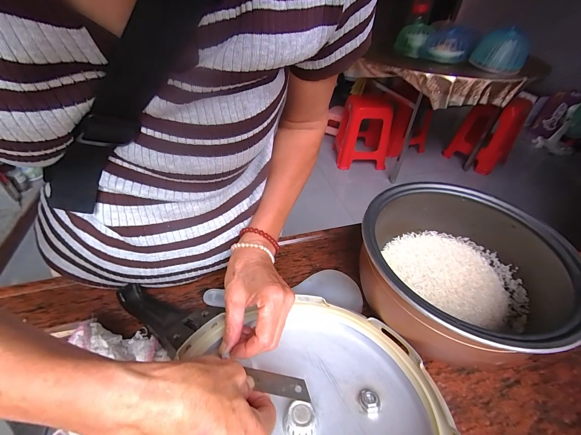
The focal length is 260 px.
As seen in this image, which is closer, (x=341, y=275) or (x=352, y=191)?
(x=341, y=275)

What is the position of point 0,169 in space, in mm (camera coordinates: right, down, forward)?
(-1690, -283, 1540)

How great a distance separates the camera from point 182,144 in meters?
0.209

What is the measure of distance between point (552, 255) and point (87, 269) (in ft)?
1.628

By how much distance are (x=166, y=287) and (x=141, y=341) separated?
2.78 inches

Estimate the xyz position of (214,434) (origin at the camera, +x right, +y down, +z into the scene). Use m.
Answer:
(-0.043, 0.123, 0.150)

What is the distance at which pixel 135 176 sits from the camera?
0.239 m

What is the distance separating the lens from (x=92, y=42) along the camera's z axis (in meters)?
0.141

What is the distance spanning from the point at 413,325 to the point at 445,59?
1494 millimetres

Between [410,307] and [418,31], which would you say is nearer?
[410,307]

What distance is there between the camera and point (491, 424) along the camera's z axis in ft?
0.798

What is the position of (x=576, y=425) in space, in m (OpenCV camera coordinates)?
(0.263, 0.192, 0.243)

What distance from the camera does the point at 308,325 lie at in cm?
30.5

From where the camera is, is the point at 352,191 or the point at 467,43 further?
the point at 352,191

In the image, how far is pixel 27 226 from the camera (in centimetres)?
155.7

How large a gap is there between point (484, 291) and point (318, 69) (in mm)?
316

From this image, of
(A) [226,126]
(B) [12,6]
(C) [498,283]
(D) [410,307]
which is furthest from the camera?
(C) [498,283]

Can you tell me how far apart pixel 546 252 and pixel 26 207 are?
2.278 meters

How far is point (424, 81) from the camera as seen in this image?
1.176m

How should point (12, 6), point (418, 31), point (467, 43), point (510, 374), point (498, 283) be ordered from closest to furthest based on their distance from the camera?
point (12, 6)
point (510, 374)
point (498, 283)
point (467, 43)
point (418, 31)

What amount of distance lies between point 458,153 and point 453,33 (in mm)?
782

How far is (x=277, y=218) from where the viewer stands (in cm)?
32.2

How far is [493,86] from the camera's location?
1095mm
